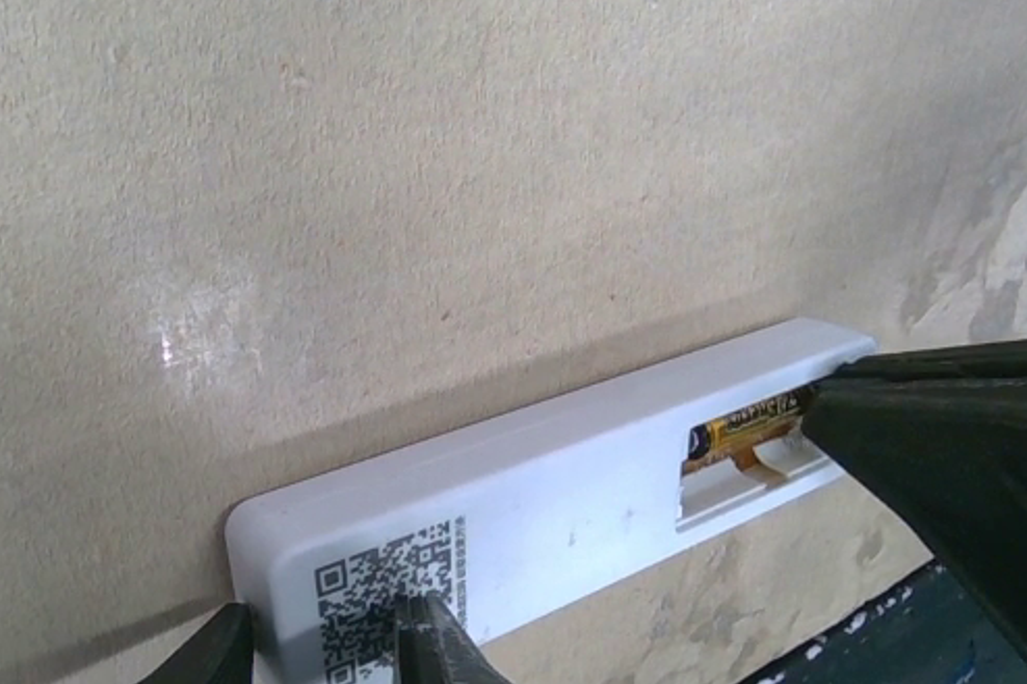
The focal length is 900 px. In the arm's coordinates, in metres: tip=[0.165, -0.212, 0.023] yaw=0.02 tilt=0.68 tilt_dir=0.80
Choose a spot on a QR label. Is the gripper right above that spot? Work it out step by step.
QR label: at (416, 568)
Going straight down, the gripper lands at: (335, 609)
Offset right in the image ≈ 0.013 m
Offset up in the image ≈ 0.006 m
Image right, in the arm's axes = (cos(yaw), sin(yaw)) = (cos(0.02), sin(0.02)) = (1.000, 0.020)
Image up, in the arm's axes = (-sin(yaw), cos(yaw)) = (-0.020, 1.000)
Move = offset right × image right + offset up × image up = 0.013 × (1.000, 0.020) + 0.006 × (-0.020, 1.000) = (0.013, 0.006) m
New position = tip + move = (0.165, -0.212) + (0.013, 0.006) = (0.178, -0.206) m
Length of the move = √(0.013² + 0.006²) = 0.014 m
Lined up (within 0.02 m)? 0.014 < 0.02, so yes
